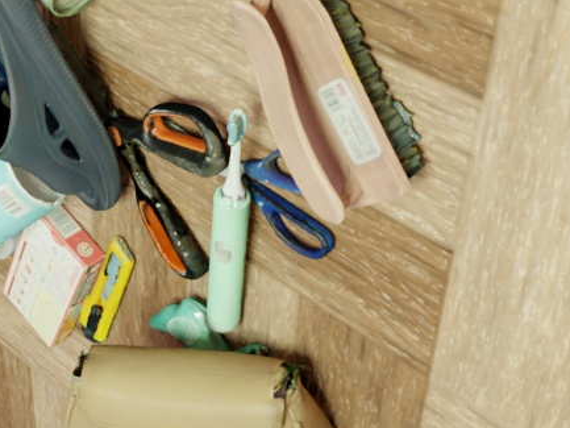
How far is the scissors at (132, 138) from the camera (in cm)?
90.9
